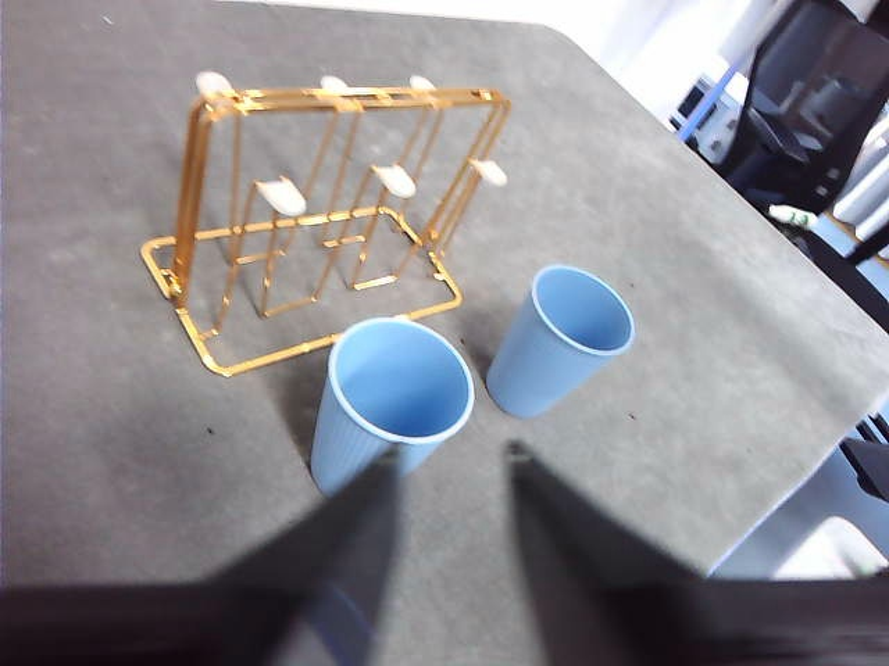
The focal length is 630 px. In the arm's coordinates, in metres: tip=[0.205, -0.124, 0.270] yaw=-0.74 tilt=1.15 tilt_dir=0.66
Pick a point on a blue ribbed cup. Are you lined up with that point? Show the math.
Blue ribbed cup: at (399, 385)
Going straight down, the gripper lands: below the picture
Offset right in the picture ≈ 0.037 m
Offset up in the picture ≈ 0.186 m
Picture right, in the arm's axes = (cos(yaw), sin(yaw)) = (cos(-0.74), sin(-0.74)) = (0.738, -0.674)
Picture up, in the arm's axes = (-sin(yaw), cos(yaw)) = (0.674, 0.738)
Move = offset right × picture right + offset up × picture up = 0.037 × (0.738, -0.674) + 0.186 × (0.674, 0.738) = (0.153, 0.112) m
Goal = tip + move = (0.205, -0.124) + (0.153, 0.112) = (0.358, -0.012) m
Distance to move = √(0.153² + 0.112²) = 0.190 m
Lined up (within 0.02 m)? 0.190 ≥ 0.02, so no
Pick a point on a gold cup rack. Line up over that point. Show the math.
Gold cup rack: at (338, 100)
Going straight down, the gripper lands: below the picture
Offset right in the picture ≈ -0.044 m
Offset up in the picture ≈ 0.277 m
Picture right, in the arm's axes = (cos(yaw), sin(yaw)) = (cos(-0.74), sin(-0.74)) = (0.738, -0.674)
Picture up, in the arm's axes = (-sin(yaw), cos(yaw)) = (0.674, 0.738)
Move = offset right × picture right + offset up × picture up = -0.044 × (0.738, -0.674) + 0.277 × (0.674, 0.738) = (0.154, 0.234) m
Goal = tip + move = (0.205, -0.124) + (0.154, 0.234) = (0.359, 0.110) m
Distance to move = √(0.154² + 0.234²) = 0.280 m
Lined up before moving (within 0.02 m)? 0.280 ≥ 0.02, so no
